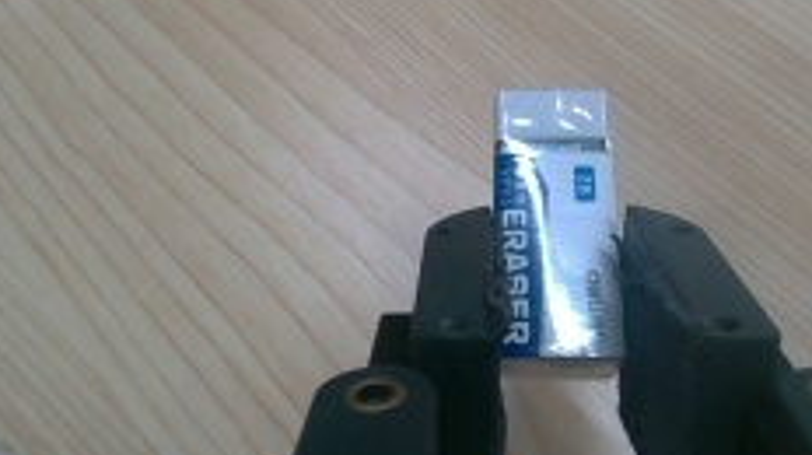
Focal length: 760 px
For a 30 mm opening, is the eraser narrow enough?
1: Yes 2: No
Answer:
1
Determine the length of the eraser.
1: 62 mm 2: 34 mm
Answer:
2
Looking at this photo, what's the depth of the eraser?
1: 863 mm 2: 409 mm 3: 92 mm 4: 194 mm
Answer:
3
